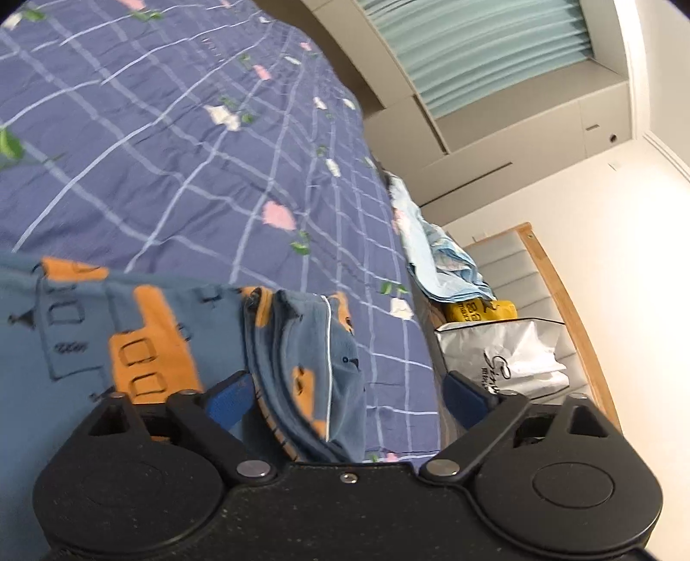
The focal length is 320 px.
Q: Along the viewing direction, how far away is the point at x=403, y=369 in m?
A: 0.39 meters
Q: Along the viewing direction, how far away is the point at x=450, y=104 in m?
A: 1.90 meters
Q: Along the viewing direction, how far away is the point at x=418, y=398 in m?
A: 0.39 meters
Q: Along the viewing direction, how far away is the point at x=533, y=58 in m?
A: 1.54 meters
Q: Along the viewing direction, how far away is the point at x=367, y=92 in m?
A: 1.46 meters
